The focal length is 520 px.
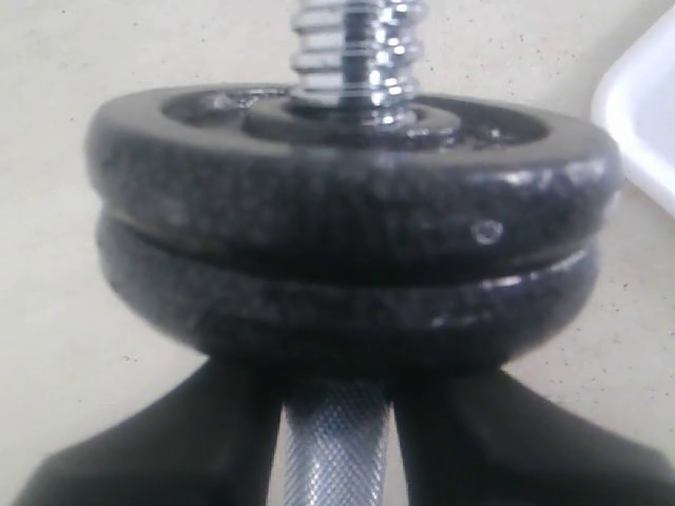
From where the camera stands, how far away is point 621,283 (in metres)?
0.225

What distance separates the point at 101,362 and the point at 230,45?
17.7 cm

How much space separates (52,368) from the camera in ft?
0.844

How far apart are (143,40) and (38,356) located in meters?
0.178

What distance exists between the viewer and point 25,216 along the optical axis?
0.910ft

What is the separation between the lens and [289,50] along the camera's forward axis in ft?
0.927

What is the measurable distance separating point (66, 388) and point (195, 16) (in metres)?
0.207

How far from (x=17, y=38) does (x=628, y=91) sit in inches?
13.27

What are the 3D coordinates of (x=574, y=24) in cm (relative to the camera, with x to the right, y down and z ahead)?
(11.9, -10.2, 26.1)

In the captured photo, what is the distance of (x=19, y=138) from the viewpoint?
29.2 centimetres

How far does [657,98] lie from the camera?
242 mm

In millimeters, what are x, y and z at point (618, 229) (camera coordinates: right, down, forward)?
(125, 0, 231)

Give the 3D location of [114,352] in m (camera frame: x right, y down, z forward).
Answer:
(-0.107, 0.060, 0.255)

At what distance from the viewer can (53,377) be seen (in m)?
0.256

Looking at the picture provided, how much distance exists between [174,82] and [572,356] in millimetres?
241

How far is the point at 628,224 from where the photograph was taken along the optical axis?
9.09 inches

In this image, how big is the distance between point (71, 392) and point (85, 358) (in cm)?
1.7

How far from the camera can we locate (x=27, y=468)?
9.80 inches
